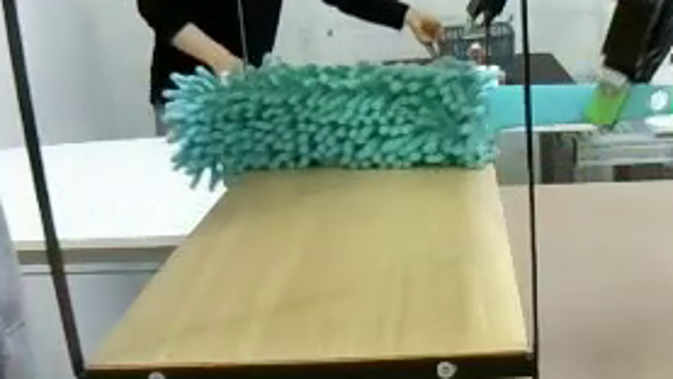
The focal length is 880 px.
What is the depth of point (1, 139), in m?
2.073
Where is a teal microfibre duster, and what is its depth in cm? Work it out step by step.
Location: (280, 117)
Edges: (328, 68), (334, 167)
Size in the image = √((334 − 328)² + (167 − 68)²) = 99 px
True size ≈ 7.6 cm
Distance = focal length × true size / size in the image = 880 × 7.6 / 99 = 67.6 cm
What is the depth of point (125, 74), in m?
2.933
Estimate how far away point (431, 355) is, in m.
0.366
